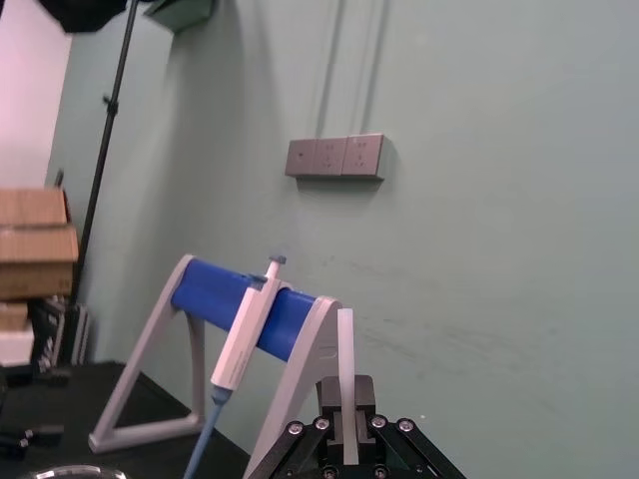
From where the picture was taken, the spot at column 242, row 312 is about 0.405 m away.
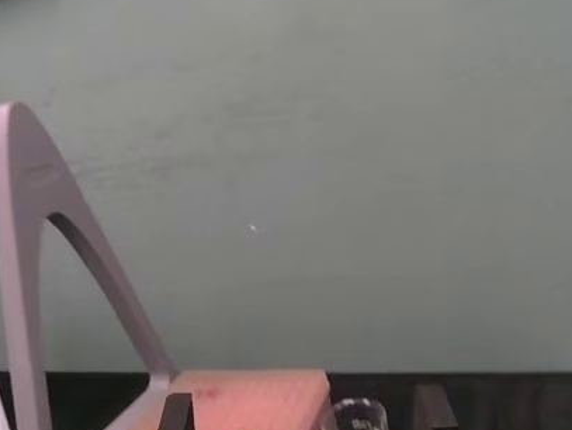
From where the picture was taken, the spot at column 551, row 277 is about 0.662 m away.
